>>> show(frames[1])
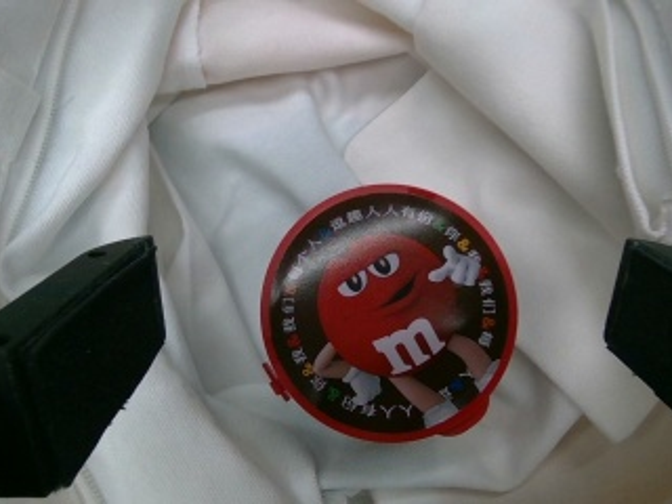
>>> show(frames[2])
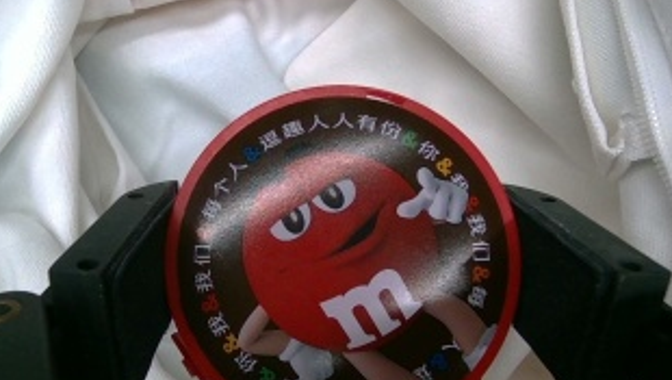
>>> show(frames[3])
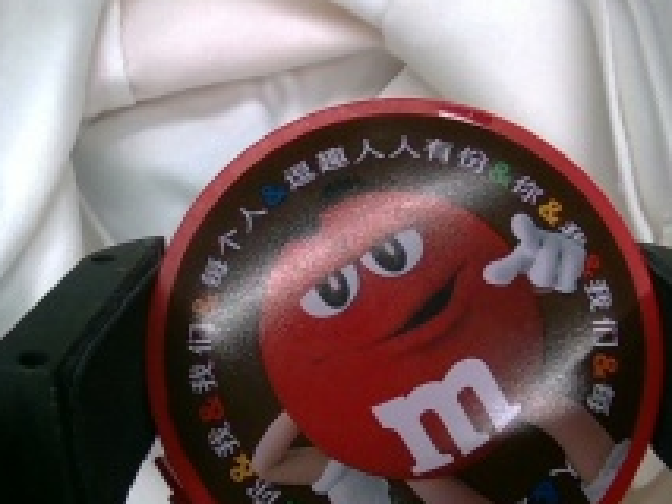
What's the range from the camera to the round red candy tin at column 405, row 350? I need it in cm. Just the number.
7.8
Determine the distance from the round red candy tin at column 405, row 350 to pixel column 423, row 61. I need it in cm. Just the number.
15.8
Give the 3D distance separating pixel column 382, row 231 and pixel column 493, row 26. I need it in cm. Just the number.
15.2
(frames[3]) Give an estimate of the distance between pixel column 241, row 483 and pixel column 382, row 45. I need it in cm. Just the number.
19.0
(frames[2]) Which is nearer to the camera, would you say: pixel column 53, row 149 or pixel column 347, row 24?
pixel column 53, row 149
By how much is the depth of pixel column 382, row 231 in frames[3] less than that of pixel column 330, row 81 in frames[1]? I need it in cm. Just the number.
12.2
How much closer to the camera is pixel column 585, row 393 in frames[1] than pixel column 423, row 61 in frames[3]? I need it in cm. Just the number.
7.4
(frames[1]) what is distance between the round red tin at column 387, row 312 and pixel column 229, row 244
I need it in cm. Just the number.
11.1
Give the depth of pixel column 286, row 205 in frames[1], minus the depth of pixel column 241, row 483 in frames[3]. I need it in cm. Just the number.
12.3
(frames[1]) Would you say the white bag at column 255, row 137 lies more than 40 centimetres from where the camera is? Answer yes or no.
No
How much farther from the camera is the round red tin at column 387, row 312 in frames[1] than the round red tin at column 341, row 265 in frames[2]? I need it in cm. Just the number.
3.2
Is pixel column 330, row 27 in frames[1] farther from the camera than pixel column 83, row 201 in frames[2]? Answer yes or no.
Yes
